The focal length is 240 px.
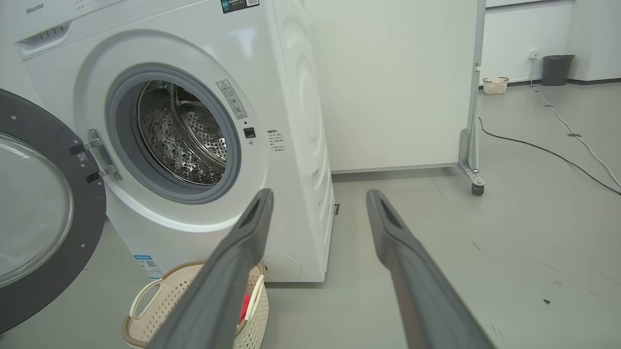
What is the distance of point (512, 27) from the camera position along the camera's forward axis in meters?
2.509

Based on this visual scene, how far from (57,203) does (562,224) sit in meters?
1.409

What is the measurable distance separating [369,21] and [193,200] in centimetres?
89.7

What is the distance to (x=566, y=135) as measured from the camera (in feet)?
4.331

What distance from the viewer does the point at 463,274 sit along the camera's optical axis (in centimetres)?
66.4

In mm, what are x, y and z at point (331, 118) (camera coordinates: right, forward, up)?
(103, 1087, 337)

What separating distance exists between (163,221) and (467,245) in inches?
36.46

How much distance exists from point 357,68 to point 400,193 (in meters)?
0.570

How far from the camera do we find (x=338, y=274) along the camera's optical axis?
2.441 feet

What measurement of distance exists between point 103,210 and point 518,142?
6.410ft

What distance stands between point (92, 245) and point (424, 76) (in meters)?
1.213

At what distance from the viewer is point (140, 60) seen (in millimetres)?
474

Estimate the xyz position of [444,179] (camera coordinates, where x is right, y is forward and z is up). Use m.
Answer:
(0.653, 1.130, 0.061)

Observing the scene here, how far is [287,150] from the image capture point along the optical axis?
19.60 inches

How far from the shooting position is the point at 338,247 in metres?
0.847

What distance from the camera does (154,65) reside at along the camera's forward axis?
0.475 m

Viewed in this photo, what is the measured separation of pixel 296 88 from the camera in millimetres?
533

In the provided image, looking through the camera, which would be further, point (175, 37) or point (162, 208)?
point (162, 208)

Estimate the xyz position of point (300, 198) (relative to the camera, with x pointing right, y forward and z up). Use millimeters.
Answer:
(-18, 553, -15)

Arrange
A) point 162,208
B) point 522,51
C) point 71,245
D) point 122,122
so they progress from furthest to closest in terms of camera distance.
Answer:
point 522,51
point 162,208
point 122,122
point 71,245

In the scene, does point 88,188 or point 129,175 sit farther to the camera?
point 129,175

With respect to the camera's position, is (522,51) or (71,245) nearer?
(71,245)

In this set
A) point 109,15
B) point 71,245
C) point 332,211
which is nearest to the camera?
point 109,15
